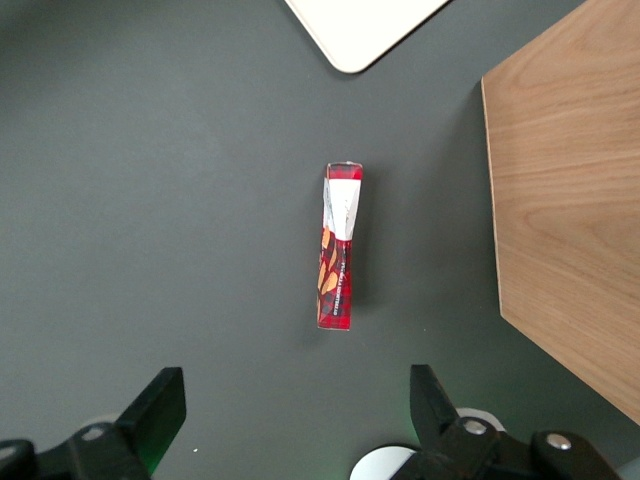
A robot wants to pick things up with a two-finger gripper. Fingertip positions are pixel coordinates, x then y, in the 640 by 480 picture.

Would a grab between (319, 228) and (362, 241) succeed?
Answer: Yes

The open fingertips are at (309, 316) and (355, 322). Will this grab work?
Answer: No

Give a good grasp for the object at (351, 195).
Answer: [[318, 243], [366, 248]]

